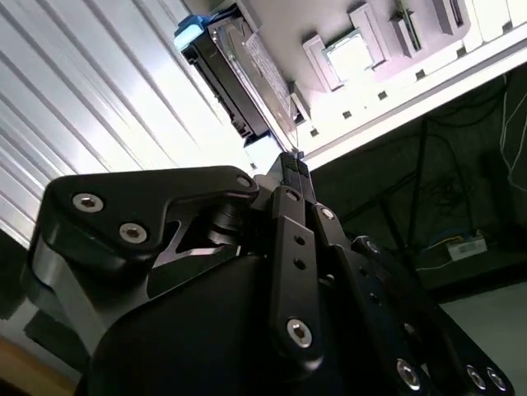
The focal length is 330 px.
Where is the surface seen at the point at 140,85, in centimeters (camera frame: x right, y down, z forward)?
(-13.1, -11.9, 34.8)

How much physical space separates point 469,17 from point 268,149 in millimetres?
247

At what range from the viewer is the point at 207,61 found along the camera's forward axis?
184 mm

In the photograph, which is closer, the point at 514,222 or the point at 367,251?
the point at 367,251

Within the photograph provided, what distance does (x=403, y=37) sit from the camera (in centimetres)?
28.1

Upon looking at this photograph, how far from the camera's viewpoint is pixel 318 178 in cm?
133.4

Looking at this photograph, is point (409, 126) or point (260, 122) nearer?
point (260, 122)

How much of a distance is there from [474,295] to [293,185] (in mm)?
1905

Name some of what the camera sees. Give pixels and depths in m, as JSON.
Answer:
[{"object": "disk", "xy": [238, 74], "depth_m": 0.187}]

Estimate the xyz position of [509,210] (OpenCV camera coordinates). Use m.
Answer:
(1.044, 0.061, 1.360)

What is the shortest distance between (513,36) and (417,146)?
3.264ft

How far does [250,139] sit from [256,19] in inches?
6.05

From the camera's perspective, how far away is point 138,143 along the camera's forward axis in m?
0.385

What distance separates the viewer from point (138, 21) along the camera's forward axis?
315 mm

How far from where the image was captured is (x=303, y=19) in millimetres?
297

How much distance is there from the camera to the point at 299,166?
162 mm

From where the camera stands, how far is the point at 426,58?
31.5 cm

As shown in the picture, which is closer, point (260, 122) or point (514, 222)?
point (260, 122)
